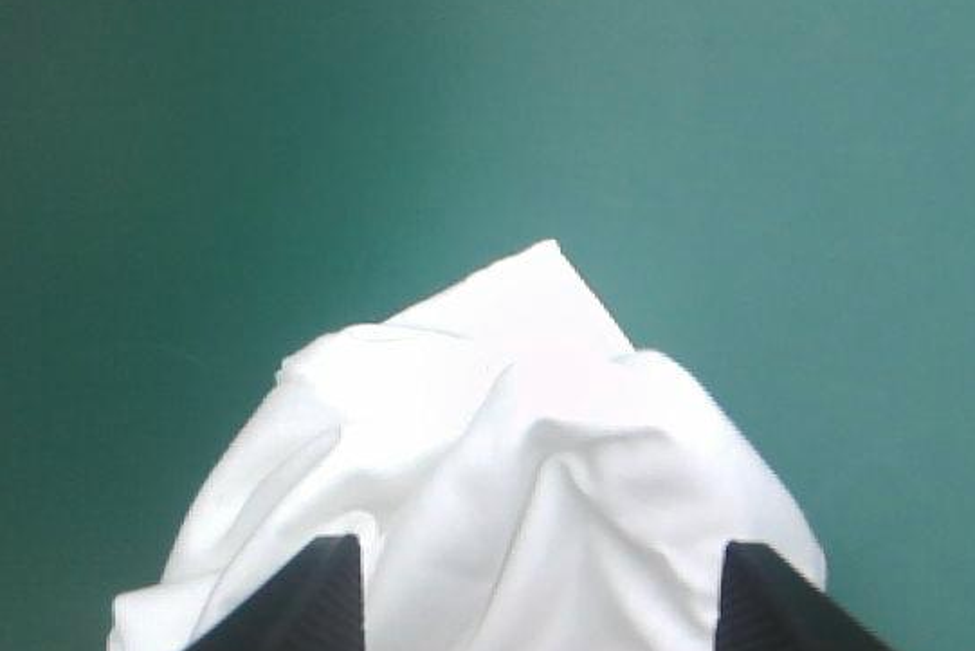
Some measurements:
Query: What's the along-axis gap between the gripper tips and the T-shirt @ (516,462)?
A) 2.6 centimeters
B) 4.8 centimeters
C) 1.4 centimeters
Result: B
